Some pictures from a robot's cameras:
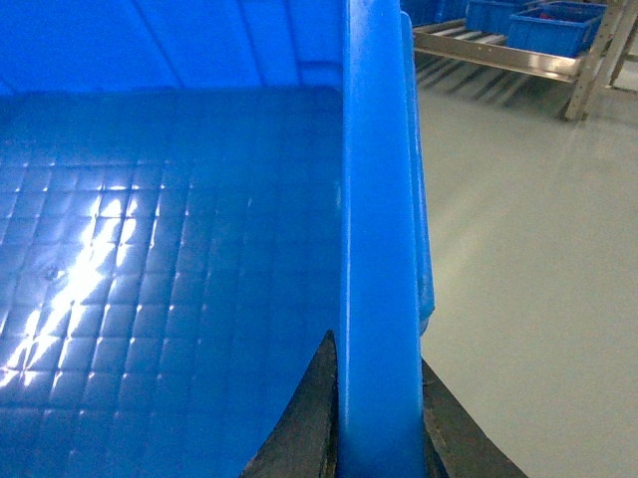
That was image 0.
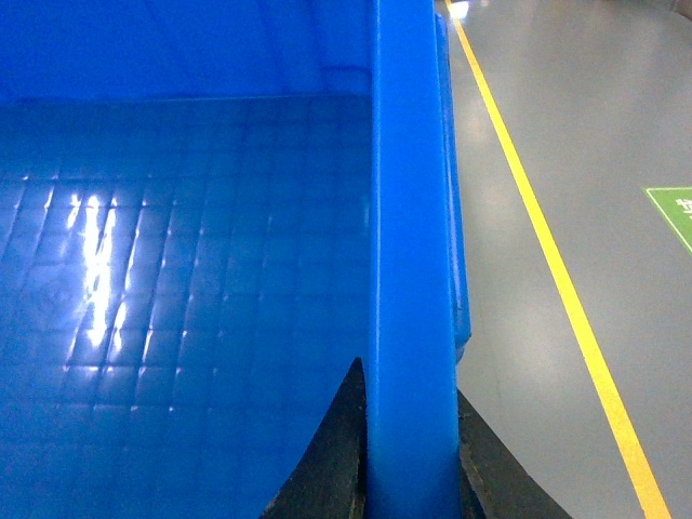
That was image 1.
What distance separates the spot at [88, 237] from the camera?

Approximately 28.0 cm

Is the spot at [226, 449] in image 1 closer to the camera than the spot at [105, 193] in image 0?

Yep

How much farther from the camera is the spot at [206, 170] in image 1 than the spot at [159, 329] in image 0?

4.2 cm

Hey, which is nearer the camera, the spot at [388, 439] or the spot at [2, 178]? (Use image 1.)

The spot at [388, 439]

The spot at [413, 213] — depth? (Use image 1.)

Approximately 8.8 cm

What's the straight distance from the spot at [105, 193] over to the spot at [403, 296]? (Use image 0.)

Approximately 27.0 cm

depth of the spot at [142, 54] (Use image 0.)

Approximately 27.8 cm

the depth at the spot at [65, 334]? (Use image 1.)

Approximately 25.6 cm

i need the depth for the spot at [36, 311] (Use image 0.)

Approximately 25.3 cm

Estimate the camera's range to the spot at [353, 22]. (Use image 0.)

Approximately 10.4 cm

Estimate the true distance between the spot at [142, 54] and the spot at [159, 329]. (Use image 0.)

Approximately 19.1 cm

